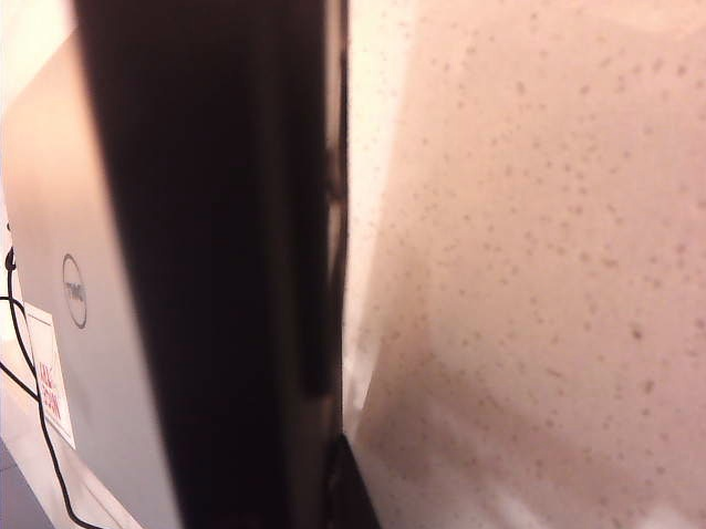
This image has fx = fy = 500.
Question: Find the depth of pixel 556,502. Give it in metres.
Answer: 0.105 metres.

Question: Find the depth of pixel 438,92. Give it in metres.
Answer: 0.110 metres.

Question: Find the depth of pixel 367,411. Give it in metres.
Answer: 0.144 metres.

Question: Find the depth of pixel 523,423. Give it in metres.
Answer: 0.107 metres.

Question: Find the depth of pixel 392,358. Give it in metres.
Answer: 0.133 metres.

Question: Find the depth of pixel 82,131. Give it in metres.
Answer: 0.226 metres.

